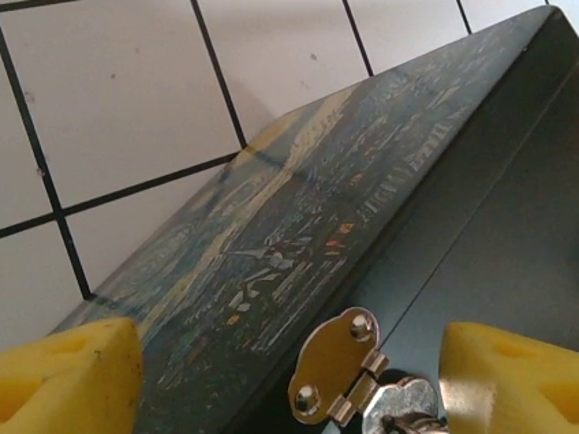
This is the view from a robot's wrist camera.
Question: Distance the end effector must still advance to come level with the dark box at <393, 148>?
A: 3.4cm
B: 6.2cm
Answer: B

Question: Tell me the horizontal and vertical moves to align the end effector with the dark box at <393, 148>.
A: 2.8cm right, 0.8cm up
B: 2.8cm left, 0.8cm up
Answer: A

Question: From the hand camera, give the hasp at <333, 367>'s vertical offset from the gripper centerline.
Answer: 0.7cm down

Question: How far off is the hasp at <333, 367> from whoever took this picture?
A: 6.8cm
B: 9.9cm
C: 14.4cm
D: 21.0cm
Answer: B

